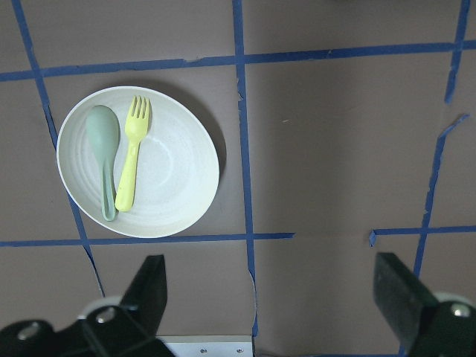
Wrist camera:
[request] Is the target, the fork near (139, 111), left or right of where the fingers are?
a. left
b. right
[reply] a. left
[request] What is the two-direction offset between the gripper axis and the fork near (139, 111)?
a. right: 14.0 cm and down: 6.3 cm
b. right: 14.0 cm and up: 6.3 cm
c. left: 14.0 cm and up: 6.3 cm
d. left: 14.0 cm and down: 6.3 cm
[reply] c. left: 14.0 cm and up: 6.3 cm
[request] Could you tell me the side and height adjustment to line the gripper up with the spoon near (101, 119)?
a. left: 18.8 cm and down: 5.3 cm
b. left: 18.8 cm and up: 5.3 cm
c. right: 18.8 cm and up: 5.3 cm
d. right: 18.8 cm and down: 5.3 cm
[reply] b. left: 18.8 cm and up: 5.3 cm
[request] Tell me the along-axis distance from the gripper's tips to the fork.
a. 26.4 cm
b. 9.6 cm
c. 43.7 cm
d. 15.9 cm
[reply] a. 26.4 cm
